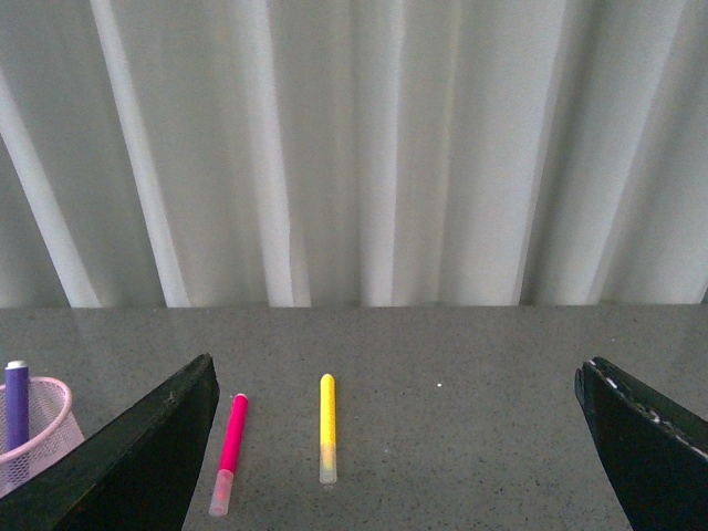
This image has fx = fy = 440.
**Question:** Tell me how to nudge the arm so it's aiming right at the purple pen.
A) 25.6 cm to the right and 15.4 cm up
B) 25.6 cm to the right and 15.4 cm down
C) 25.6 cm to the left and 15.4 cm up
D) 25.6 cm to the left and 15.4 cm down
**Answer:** D) 25.6 cm to the left and 15.4 cm down

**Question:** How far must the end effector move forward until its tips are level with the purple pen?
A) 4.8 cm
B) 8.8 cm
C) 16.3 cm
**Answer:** C) 16.3 cm

